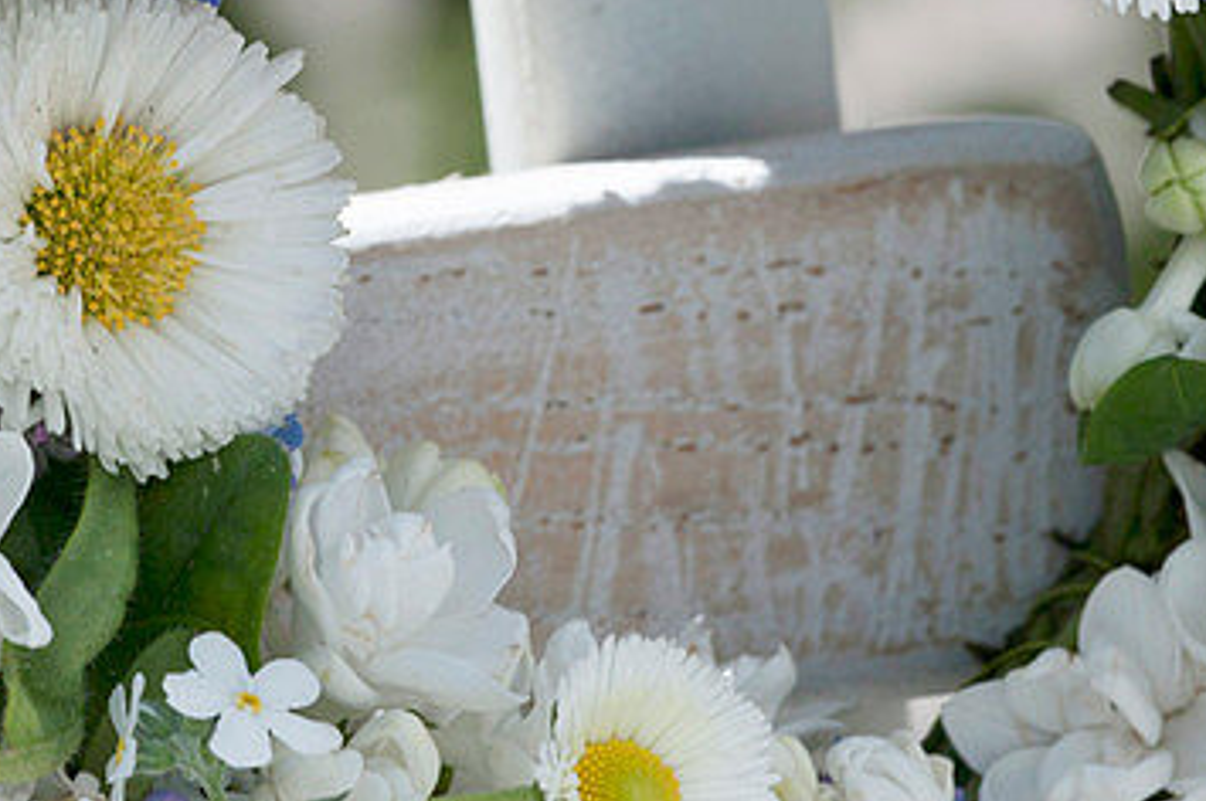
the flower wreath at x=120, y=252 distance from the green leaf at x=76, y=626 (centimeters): 2.4
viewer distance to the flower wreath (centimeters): 36.0
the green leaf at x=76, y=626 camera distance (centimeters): 35.9
